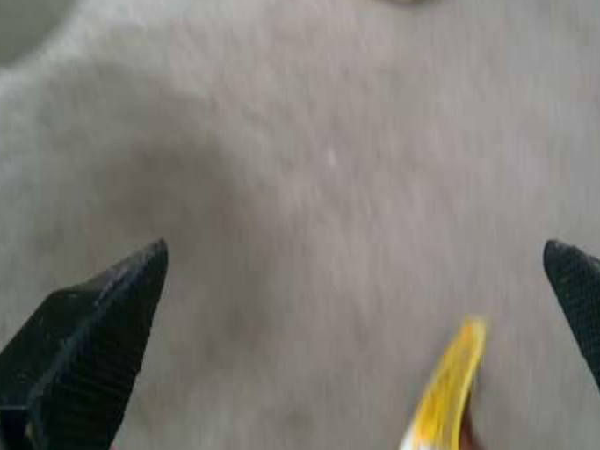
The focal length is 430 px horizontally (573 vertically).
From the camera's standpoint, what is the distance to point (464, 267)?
16.31 inches

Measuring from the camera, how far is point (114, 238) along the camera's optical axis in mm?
394

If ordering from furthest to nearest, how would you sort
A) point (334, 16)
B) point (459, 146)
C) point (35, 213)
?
1. point (334, 16)
2. point (459, 146)
3. point (35, 213)

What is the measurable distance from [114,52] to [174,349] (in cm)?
31.5

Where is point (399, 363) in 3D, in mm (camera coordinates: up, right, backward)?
(-88, 84, -356)

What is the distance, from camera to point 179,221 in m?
0.411

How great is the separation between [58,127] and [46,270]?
139 millimetres

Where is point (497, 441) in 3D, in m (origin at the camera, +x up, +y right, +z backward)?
(-0.130, 0.158, -0.329)

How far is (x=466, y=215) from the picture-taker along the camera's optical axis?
17.68 inches

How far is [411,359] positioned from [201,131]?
0.283 metres

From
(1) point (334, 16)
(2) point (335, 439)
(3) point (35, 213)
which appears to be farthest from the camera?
(1) point (334, 16)

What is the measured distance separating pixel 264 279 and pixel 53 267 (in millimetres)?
180

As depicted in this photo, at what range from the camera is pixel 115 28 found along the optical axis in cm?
54.7

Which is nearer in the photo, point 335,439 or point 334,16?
point 335,439

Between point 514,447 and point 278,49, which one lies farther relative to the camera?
point 278,49

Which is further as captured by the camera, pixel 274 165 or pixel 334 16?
pixel 334 16

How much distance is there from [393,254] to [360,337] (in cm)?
8.1

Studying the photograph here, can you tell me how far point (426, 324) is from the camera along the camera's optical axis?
37.7cm

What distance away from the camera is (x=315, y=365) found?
0.348 meters

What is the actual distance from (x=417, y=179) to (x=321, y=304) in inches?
6.70

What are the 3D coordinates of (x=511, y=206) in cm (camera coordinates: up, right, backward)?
(1.5, 23.5, -46.4)

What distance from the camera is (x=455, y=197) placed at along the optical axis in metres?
0.463

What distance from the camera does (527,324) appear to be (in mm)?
388
